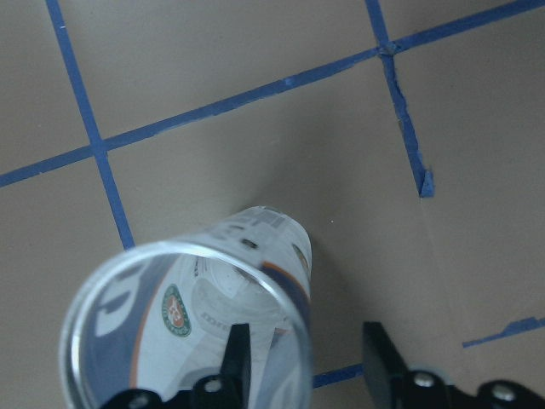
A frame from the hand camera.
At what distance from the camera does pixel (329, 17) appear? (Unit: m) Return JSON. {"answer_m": 0.307}
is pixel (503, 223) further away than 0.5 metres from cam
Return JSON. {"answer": false}
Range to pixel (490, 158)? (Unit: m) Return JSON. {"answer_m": 0.305}
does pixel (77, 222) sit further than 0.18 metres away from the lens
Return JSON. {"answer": true}
